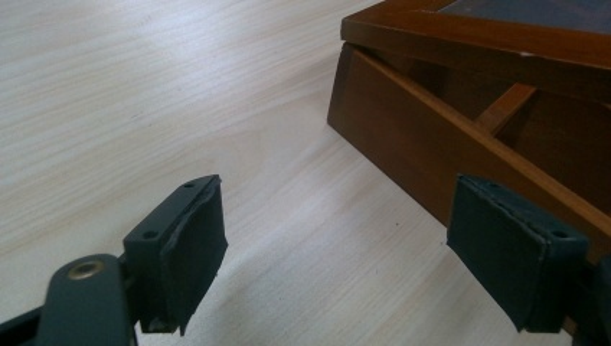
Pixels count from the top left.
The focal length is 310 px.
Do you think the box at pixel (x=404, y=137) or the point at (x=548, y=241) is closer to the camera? the point at (x=548, y=241)
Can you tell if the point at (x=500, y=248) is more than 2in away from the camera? yes
